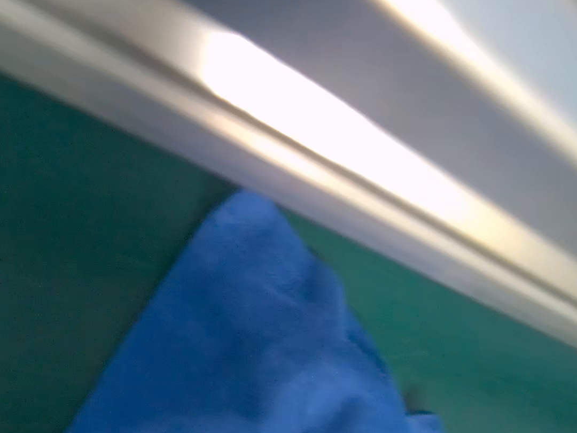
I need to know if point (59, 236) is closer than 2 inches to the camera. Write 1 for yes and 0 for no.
0

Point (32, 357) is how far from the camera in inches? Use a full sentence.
The distance from the camera to point (32, 357) comes out to 3.1 inches.

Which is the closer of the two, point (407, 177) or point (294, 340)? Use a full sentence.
Measured from the camera, the closer of point (407, 177) and point (294, 340) is point (294, 340).

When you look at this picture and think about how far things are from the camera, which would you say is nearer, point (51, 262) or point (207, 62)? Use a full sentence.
Point (51, 262) and point (207, 62) differ in depth, and the closer of them is point (51, 262).

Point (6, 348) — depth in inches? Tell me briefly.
The range from the camera to point (6, 348) is 3.0 inches.

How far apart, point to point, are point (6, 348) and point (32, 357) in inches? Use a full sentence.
The real-world distance between point (6, 348) and point (32, 357) is approximately 0.3 inches.

